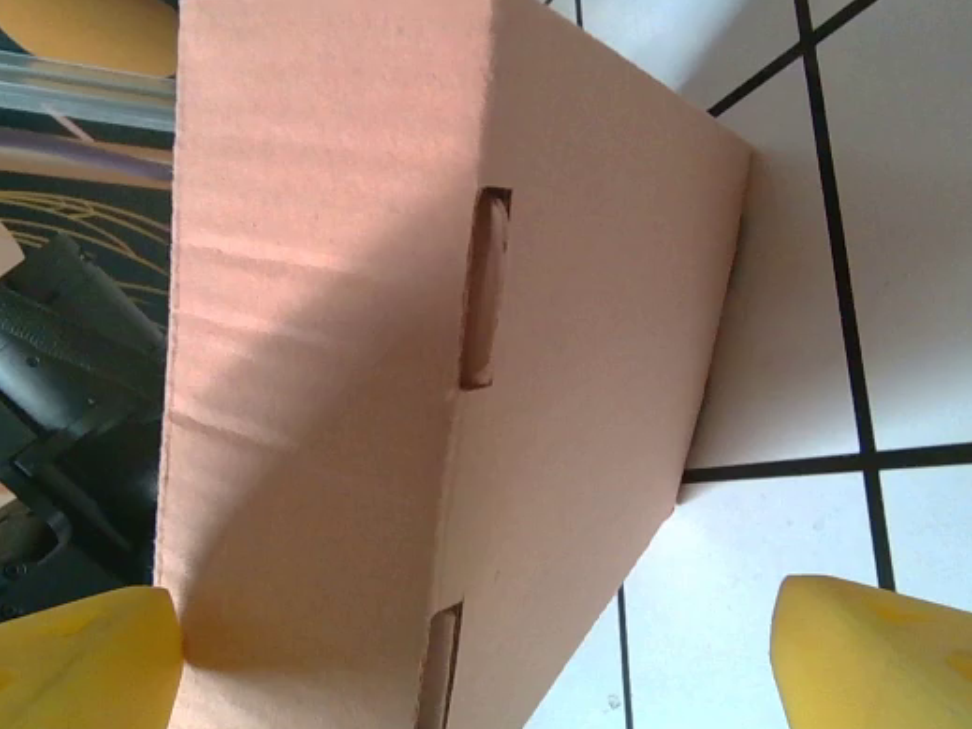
Operator: If I want the fingers aimed exactly at the paper box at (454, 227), how do I shift them without going forward? In cm, please. Format: JSON Positive means right and down.
Robot: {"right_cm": -0.2, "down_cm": -5.0}
Operator: Depth reading at the paper box? In cm, please. Format: JSON
Robot: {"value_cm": 7.3}
